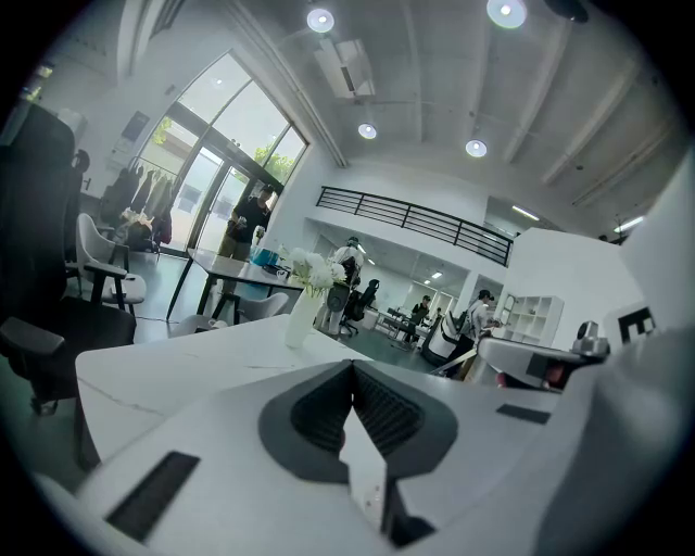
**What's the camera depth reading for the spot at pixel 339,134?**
The camera is 4.4 m from the spot at pixel 339,134.

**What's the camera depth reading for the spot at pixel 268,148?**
The camera is 3.4 m from the spot at pixel 268,148.

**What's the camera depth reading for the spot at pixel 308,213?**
The camera is 5.2 m from the spot at pixel 308,213.

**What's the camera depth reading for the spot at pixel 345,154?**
The camera is 5.2 m from the spot at pixel 345,154.

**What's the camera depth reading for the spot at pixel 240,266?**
The camera is 1.3 m from the spot at pixel 240,266.

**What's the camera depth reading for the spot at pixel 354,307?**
The camera is 2.8 m from the spot at pixel 354,307.

